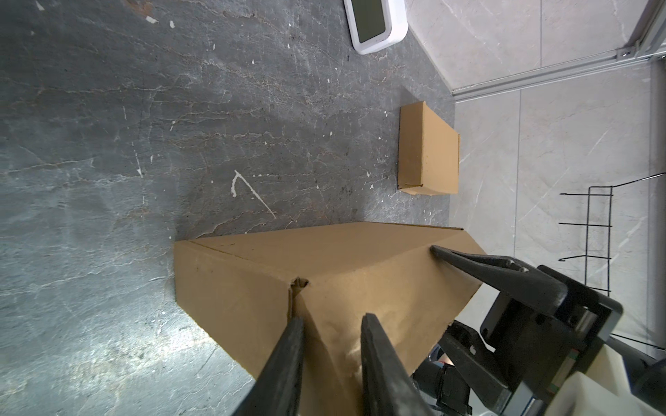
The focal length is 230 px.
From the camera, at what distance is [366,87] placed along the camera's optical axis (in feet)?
1.325

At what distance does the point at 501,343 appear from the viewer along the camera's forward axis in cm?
18.8

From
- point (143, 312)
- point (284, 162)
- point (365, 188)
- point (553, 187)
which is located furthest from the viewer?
point (553, 187)

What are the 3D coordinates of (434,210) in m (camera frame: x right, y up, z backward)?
(0.303, -0.038, -0.690)

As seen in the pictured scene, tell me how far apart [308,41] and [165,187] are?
23.8 cm

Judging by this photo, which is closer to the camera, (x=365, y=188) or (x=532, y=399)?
(x=532, y=399)

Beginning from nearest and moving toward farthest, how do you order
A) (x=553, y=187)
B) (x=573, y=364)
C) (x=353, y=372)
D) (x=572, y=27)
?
(x=353, y=372) < (x=573, y=364) < (x=572, y=27) < (x=553, y=187)

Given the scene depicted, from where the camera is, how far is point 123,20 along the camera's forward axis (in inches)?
6.74

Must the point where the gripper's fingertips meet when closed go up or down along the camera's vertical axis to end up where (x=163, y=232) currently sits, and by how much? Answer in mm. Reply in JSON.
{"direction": "up", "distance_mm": 24}

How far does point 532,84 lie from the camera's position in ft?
2.362

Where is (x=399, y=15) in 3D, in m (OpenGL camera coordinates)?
(0.095, 0.238, -0.328)

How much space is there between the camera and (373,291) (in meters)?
0.122

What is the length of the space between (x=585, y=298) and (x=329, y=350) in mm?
175

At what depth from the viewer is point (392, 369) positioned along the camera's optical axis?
6.6 centimetres

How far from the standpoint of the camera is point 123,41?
17.2cm

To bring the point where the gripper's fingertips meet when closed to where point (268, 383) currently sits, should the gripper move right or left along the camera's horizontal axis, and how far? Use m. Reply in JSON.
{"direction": "left", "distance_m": 0.017}

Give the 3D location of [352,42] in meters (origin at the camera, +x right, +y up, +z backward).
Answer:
(0.032, 0.226, -0.365)

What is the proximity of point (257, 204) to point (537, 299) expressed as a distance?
244 millimetres

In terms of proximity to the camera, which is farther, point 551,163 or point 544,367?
point 551,163

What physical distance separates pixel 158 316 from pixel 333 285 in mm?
177

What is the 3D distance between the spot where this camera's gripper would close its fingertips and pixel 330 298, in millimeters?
12

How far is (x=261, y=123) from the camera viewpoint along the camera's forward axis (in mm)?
257

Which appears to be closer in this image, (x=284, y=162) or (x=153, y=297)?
(x=153, y=297)

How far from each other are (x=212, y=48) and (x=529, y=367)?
0.340 meters

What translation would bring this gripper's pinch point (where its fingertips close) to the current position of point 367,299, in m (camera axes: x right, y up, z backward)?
(0.018, 0.003, -0.022)

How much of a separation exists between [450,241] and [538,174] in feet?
2.318

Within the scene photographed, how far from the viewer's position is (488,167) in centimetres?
78.8
